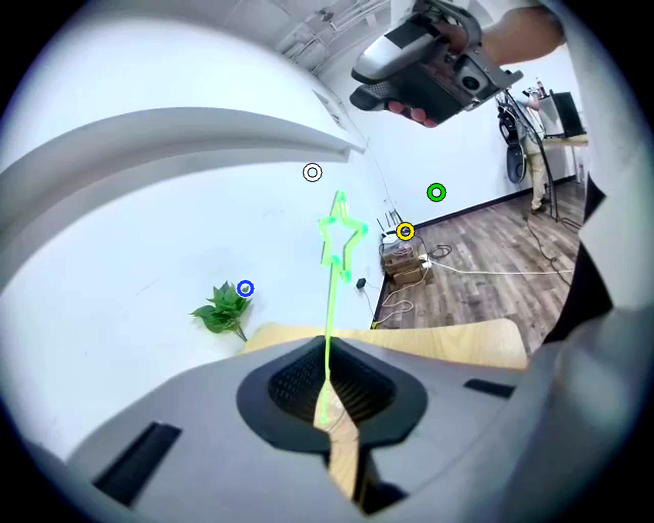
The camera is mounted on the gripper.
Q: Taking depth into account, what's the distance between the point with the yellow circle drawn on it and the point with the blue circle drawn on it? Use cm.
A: 172.7
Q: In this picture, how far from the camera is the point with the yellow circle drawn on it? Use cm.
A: 166.2
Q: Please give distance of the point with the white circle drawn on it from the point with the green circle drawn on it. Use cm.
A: 206.0
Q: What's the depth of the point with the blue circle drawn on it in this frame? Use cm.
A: 46.2
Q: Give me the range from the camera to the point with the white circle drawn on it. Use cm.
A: 100.5
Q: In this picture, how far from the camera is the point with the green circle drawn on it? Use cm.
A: 195.7
